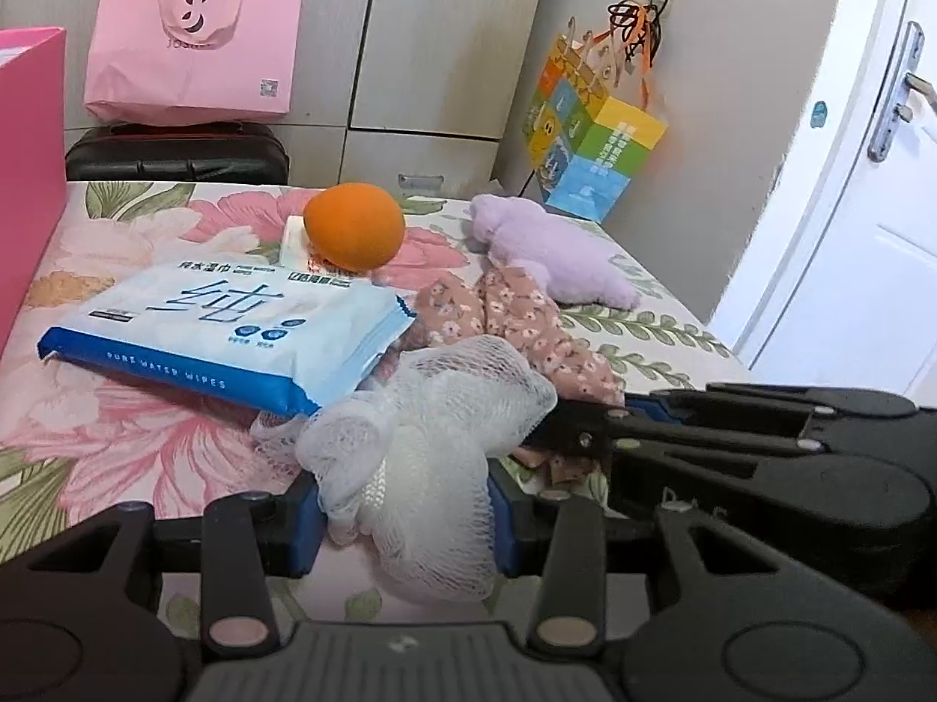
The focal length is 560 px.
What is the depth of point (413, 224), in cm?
35.6
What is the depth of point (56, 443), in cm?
16.5
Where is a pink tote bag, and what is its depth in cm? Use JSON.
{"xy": [195, 41], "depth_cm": 69.4}
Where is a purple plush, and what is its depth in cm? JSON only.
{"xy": [565, 257], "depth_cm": 29.2}
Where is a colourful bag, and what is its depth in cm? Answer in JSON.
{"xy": [589, 139], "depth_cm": 70.2}
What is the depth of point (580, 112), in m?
0.720
